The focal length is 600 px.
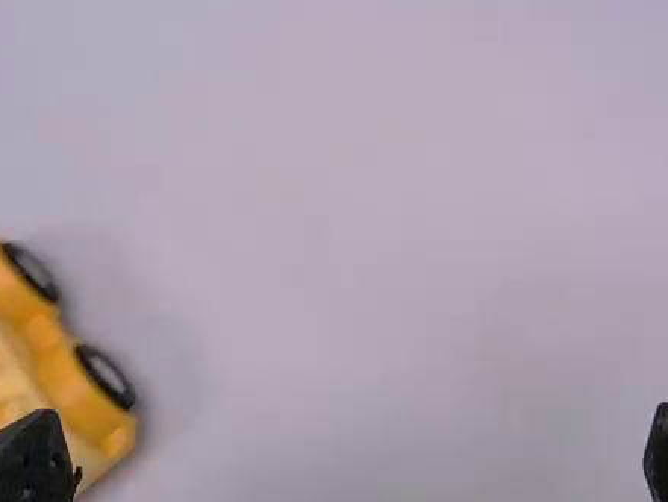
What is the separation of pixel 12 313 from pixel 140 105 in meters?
0.100

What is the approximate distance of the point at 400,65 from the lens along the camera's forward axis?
25.2cm

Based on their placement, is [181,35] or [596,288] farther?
[181,35]

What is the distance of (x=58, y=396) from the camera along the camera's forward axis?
0.586 feet

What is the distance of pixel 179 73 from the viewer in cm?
25.4

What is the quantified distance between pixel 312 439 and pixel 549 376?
8.3 cm

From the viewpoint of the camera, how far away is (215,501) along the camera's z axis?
194 millimetres

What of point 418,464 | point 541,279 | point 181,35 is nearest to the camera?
point 418,464

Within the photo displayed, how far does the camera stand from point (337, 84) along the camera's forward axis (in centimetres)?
24.9

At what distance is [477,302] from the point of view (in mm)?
214

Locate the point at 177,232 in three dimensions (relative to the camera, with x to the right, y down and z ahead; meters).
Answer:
(-0.059, -0.007, 0.228)

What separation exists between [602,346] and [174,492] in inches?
5.99

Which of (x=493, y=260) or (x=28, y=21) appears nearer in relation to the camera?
(x=493, y=260)

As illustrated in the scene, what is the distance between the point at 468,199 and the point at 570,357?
6.8cm

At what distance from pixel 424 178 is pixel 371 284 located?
0.159 ft

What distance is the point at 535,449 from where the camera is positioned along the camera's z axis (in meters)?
0.196

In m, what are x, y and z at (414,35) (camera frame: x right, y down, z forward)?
(0.036, -0.095, 0.258)

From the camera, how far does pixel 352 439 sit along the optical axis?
0.199m

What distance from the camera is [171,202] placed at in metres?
0.233

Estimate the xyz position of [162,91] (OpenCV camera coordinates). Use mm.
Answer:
(-72, -67, 251)

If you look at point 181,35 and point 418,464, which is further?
point 181,35

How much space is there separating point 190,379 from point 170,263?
0.044 meters

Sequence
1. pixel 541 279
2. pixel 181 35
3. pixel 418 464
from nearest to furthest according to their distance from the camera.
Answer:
pixel 418 464 < pixel 541 279 < pixel 181 35
